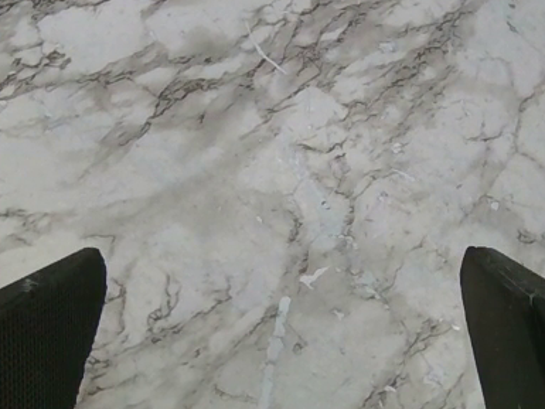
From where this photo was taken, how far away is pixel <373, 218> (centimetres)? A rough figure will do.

37 cm

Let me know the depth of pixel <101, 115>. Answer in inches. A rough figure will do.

14 in

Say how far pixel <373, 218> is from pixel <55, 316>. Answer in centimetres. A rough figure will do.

26 cm

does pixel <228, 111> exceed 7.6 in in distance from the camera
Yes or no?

yes

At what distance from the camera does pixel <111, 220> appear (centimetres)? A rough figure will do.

33 cm

